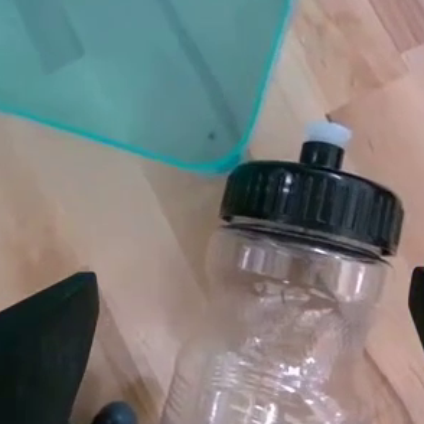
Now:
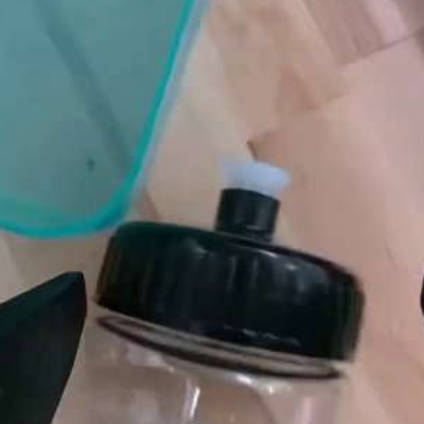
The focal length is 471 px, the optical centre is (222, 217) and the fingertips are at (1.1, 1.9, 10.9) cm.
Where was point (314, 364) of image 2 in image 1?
[365, 248]
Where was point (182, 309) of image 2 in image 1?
[280, 209]
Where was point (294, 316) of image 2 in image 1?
[351, 213]
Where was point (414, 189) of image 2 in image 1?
out of view
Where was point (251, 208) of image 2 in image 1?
[323, 154]
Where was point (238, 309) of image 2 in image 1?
[315, 208]
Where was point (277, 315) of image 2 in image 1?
[340, 211]
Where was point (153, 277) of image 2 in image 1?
[261, 192]
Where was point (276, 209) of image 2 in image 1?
[341, 155]
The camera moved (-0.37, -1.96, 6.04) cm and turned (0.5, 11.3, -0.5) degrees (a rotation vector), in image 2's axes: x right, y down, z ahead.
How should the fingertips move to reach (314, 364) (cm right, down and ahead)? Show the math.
Match in image 1: (365, 248)
Lens distortion: small
Corrected for the turn = (365, 248) rotated by (-0.5, -11.3, 0.5) degrees = (268, 252)
Disparity in y = 252 − 364 = -112 px
Pixels from centre = 252 − 217 = 35 px
Depth = (focal length × move down − pixels from centre × move ahead) ÷ disparity = (471 × (-1.96) − 35 × 6.04) ÷ (-112) = (-923.16 − 211.4) ÷ (-112) = -1134.56 ÷ (-112) = 10.1 cm
Right of the camera = (x − centre x) × depth ÷ focal length = (314 − 222) × 10.1 ÷ 471 = 2.0 cm
Down from the camera = (y − centre y) × depth ÷ focal length = (364 − 217) × 10.1 ÷ 471 = 3.2 cm
Offset = (right, down, depth) − fingertips = (2.0, 3.2, 10.1) − (1.1, 1.9, 10.9) = (0.9, 1.3, -0.8) cm
Is that point where the fingertips would close? yes
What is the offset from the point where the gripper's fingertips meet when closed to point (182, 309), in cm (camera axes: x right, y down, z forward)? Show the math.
Match in image 1: (280, 209)
Lens distortion: small
Corrected for the turn = (280, 209) rotated by (-0.5, -11.3, 0.5) degrees = (187, 213)
Disparity in y = 213 − 309 = -96 px
Pixels from centre = 213 − 217 = -4 px
Depth = (focal length × move down − pixels from centre × move ahead) ÷ disparity = (471 × (-1.96) − (-4) × 6.04) ÷ (-96) = (-923.16 − (-24.16)) ÷ (-96) = -899 ÷ (-96) = 9.4 cm
Right of the camera = (x − centre x) × depth ÷ focal length = (182 − 222) × 9.4 ÷ 471 = -0.8 cm
Down from the camera = (y − centre y) × depth ÷ focal length = (309 − 217) × 9.4 ÷ 471 = 1.8 cm
Offset = (right, down, depth) − fingertips = (-0.8, 1.8, 9.4) − (1.1, 1.9, 10.9) = (-1.9, -0.1, -1.5) cm
Is that point where the fingertips would close? yes
